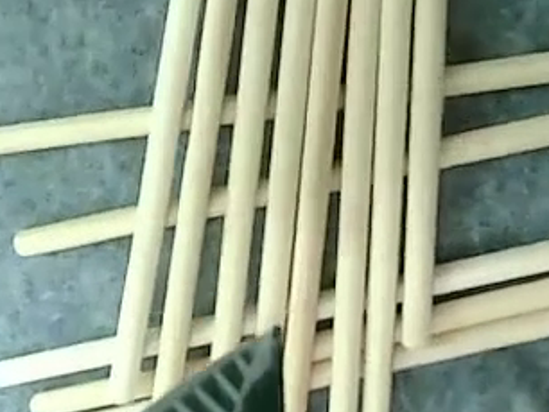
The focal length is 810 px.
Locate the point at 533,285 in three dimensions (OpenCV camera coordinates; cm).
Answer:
(5.0, 1.5, 15.3)

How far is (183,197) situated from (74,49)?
0.036 metres

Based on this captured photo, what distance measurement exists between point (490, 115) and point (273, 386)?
0.068 metres

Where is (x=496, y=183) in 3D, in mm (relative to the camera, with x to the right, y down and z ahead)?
(42, -4, 152)

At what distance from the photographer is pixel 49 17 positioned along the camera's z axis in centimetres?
16.4

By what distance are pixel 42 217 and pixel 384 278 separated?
7.1 centimetres

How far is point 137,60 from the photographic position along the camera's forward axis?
16.2 centimetres

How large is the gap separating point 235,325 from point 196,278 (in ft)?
0.041

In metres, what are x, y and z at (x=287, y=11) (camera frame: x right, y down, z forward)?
(0.003, -0.035, 0.149)

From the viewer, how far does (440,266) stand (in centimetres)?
15.5

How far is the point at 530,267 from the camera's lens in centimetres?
15.0

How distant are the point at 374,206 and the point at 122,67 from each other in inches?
2.20

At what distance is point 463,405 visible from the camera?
0.162 metres

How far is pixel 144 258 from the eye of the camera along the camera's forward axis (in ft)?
0.537

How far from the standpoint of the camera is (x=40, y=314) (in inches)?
6.94

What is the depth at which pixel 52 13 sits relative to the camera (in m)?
0.163

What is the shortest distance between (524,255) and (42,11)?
0.341 ft

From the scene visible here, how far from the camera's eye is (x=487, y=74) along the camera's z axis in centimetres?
14.6
